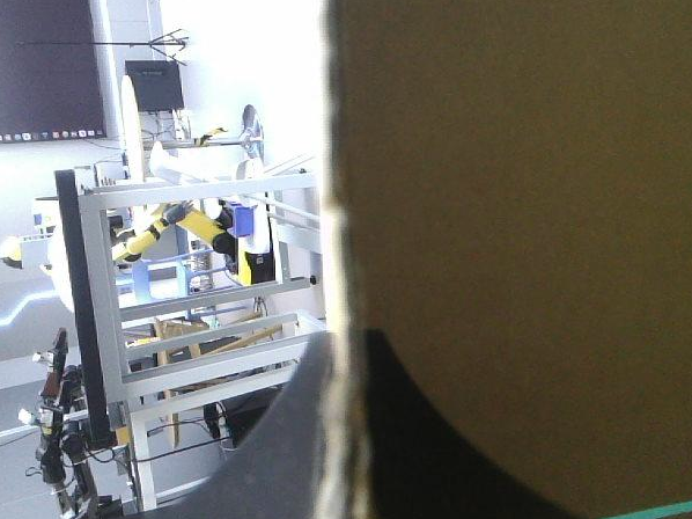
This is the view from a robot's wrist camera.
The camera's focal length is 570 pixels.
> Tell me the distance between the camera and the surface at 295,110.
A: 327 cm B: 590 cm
A
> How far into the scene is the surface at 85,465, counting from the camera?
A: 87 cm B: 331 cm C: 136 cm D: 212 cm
D
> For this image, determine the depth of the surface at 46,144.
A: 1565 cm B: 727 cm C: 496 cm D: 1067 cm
C
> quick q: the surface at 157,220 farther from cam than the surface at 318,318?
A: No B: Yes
B
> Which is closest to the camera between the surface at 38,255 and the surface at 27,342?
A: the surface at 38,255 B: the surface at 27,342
A
